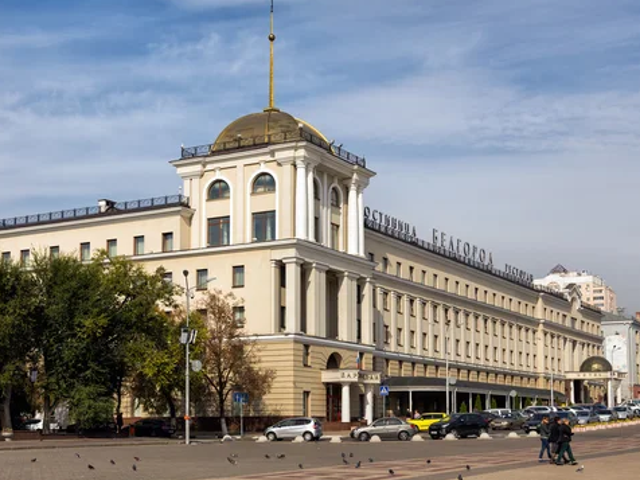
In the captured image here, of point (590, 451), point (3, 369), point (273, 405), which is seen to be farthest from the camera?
point (273, 405)

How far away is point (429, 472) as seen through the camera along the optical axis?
2999 cm

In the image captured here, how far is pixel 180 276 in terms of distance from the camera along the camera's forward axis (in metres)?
79.5

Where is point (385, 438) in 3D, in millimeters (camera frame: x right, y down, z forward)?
(3798, 11591, 59409)

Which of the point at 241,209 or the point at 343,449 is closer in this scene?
the point at 343,449

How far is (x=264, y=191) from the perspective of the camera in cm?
7854

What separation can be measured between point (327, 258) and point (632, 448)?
124 feet

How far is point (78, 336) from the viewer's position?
201 ft

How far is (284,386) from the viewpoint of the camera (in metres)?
73.7

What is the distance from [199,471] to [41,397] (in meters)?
33.7

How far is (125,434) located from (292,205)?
70.3ft

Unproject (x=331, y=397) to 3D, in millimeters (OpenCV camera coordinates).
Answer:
(885, 12195, 79044)

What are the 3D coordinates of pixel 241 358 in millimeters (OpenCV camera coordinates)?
(-5355, 8054, 69391)

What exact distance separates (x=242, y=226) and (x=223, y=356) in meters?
13.3

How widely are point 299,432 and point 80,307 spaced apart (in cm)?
1540

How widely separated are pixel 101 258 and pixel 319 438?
63.0 feet

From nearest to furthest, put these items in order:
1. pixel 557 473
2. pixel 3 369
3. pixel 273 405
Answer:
1. pixel 557 473
2. pixel 3 369
3. pixel 273 405

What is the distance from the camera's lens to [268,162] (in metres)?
78.3

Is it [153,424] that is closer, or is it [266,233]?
[153,424]

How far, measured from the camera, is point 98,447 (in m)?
51.1

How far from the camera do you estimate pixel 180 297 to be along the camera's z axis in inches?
3122

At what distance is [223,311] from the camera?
69.7 m
